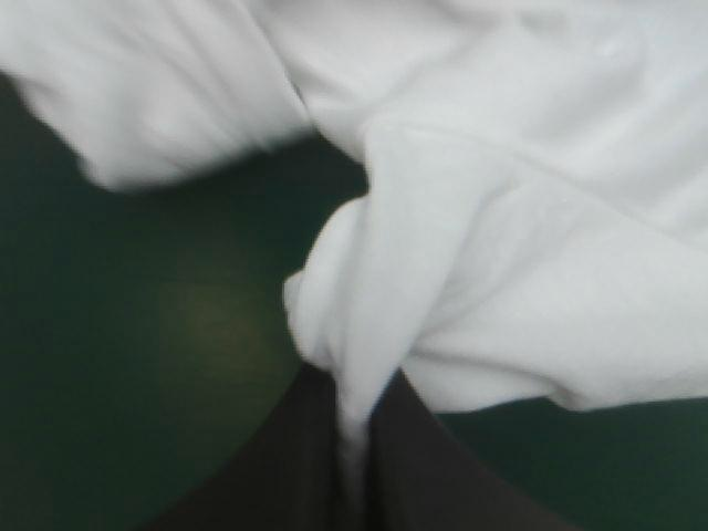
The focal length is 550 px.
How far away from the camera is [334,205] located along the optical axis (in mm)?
171

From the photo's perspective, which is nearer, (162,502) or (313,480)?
(313,480)

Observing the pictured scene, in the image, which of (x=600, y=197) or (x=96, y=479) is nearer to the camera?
(x=600, y=197)

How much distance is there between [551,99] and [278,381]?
0.408ft

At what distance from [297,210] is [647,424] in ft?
0.431

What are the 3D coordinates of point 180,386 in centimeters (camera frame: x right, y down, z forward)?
(-5.9, 5.2, 19.1)

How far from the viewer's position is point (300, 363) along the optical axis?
0.184 m

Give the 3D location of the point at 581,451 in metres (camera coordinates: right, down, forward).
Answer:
(0.076, 0.070, 0.182)

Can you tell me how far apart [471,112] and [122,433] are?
162 mm

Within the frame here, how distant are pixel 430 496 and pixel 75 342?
6.45 inches

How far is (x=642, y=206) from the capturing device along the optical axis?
0.518 ft

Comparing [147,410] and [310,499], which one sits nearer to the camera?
[310,499]

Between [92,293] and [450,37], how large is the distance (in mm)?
142

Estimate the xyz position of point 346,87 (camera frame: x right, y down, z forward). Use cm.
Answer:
(-0.1, -4.3, 15.8)

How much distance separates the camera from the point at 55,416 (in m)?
0.199

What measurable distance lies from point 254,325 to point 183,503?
0.395 ft

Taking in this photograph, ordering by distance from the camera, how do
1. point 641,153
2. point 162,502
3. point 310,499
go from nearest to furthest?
point 310,499, point 641,153, point 162,502

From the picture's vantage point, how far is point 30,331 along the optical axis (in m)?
0.192

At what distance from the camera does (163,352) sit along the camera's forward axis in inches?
7.43

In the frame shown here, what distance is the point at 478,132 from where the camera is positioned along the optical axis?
0.511 ft

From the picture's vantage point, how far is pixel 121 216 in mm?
179

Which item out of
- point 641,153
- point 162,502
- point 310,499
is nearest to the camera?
point 310,499

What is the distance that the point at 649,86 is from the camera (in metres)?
0.157
